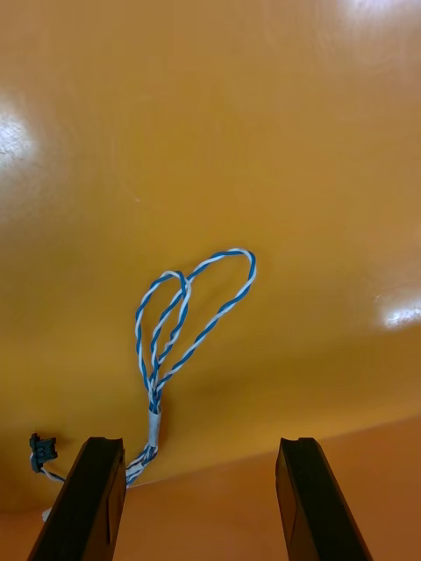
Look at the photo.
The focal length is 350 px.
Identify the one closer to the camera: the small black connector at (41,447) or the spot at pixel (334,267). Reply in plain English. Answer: The spot at pixel (334,267), by the look of it.
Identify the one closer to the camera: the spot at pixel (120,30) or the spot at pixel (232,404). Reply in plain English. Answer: The spot at pixel (120,30), by the look of it.
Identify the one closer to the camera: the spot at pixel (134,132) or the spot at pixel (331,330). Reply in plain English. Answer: The spot at pixel (134,132), by the look of it.
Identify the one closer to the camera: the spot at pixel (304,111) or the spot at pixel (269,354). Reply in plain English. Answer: The spot at pixel (304,111), by the look of it.
